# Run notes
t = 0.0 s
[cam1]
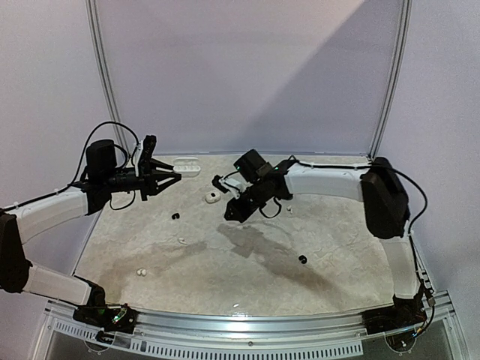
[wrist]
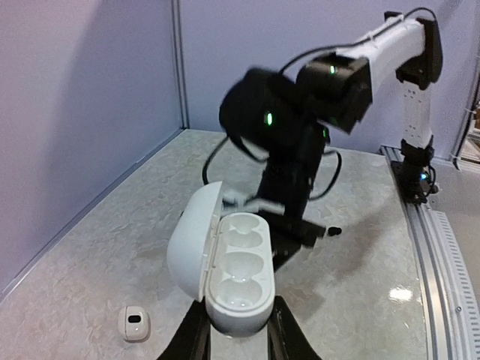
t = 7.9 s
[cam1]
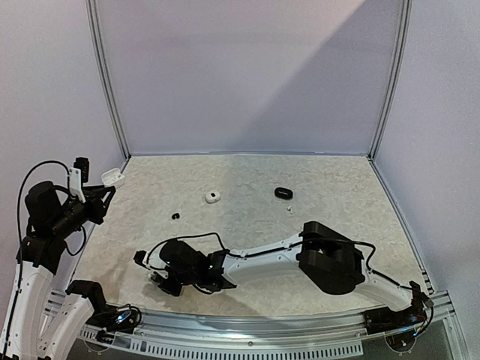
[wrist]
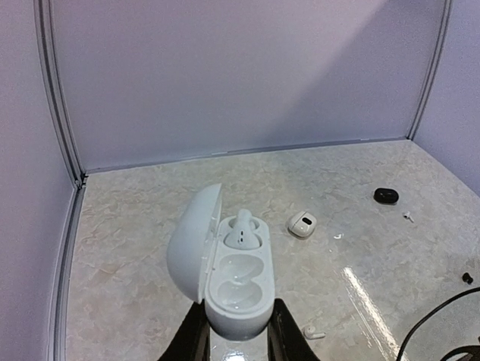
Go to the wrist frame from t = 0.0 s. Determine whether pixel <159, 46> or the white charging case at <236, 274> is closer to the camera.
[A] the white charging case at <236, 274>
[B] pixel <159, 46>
A
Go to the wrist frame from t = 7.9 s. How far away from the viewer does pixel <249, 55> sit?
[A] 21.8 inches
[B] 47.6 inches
A
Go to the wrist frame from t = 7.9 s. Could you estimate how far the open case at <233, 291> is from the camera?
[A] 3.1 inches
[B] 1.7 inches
A
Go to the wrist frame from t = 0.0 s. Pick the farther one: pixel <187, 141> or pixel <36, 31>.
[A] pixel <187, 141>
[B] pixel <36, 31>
A
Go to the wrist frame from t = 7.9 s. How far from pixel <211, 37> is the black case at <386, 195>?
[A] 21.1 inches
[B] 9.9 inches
A
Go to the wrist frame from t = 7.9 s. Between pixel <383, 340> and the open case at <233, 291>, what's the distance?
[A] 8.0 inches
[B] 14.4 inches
B
